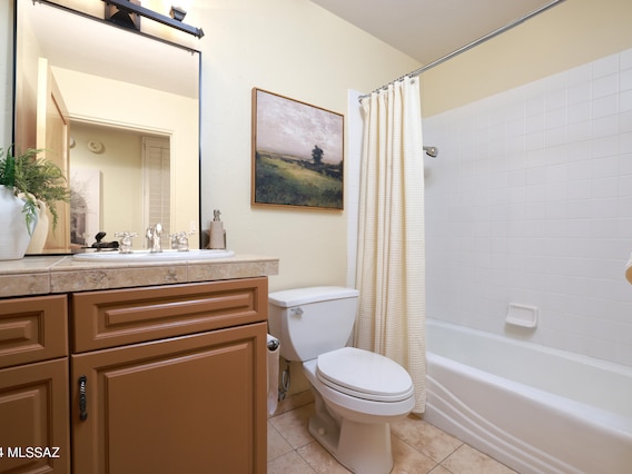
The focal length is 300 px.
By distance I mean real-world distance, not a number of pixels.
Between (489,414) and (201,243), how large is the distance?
1.57 metres

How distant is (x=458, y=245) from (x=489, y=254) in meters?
0.22

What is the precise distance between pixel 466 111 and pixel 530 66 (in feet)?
1.36

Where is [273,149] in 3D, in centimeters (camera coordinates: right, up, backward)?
(-24, 49, -166)

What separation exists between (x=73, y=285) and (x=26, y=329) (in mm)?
124

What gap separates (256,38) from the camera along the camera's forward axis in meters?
1.62

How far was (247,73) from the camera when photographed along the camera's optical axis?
62.8 inches

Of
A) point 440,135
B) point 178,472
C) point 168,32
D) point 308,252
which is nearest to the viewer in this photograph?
point 178,472

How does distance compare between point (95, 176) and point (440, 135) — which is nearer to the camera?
point (95, 176)

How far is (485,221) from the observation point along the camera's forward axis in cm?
201

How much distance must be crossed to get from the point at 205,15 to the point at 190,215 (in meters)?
0.99

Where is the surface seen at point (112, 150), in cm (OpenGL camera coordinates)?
(-84, 36, -123)

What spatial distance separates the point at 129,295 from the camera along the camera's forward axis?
2.53ft

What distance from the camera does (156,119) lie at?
133 centimetres

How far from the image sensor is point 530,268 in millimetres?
1796

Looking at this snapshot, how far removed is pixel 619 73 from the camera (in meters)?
1.49

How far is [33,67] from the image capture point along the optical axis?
1.12m

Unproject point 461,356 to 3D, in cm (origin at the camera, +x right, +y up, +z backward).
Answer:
(101, -83, -203)

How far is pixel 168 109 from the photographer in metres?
1.35

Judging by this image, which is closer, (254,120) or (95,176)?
(95,176)

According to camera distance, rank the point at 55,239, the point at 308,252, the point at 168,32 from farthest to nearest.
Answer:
the point at 308,252, the point at 168,32, the point at 55,239

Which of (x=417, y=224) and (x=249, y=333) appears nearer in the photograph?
(x=249, y=333)

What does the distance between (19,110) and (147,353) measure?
1029 mm
